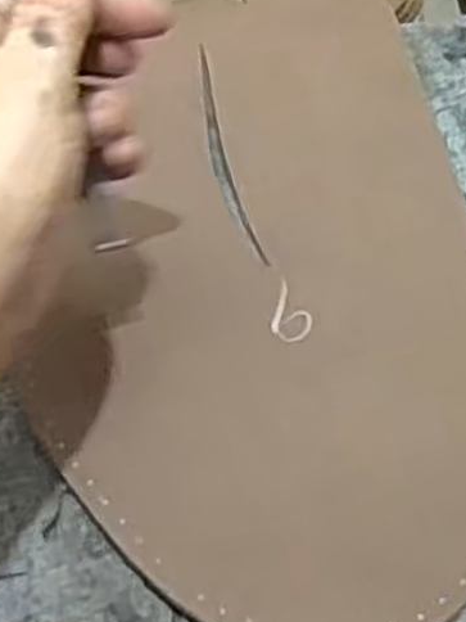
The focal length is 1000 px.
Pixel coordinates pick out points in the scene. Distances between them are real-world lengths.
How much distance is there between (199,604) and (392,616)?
0.054 metres

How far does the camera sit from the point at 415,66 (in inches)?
15.41

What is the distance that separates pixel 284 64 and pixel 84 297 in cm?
12.3

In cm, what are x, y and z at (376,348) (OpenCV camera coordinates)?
(4.8, 1.2, 33.0)

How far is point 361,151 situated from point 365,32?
0.060 m

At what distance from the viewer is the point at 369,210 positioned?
356mm

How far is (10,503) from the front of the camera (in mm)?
315

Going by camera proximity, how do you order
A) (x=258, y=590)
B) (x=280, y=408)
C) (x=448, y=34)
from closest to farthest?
(x=258, y=590)
(x=280, y=408)
(x=448, y=34)

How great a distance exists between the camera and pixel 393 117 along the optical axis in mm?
373

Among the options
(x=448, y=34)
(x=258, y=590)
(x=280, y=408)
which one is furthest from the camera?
(x=448, y=34)

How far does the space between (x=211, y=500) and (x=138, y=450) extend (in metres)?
0.028

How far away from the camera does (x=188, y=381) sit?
330 millimetres

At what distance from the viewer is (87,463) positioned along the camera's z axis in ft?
1.036

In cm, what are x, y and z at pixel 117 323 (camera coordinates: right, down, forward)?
(-3.8, 0.4, 34.2)

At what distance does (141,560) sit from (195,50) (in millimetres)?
203

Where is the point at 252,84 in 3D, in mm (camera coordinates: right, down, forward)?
(7, -89, 386)

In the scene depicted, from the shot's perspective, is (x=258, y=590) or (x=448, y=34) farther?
(x=448, y=34)

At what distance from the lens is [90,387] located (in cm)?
32.9

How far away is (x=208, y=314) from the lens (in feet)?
1.122

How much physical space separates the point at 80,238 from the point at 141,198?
62 mm

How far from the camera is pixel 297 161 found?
1.208 feet

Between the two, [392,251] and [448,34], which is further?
[448,34]

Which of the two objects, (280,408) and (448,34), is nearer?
(280,408)
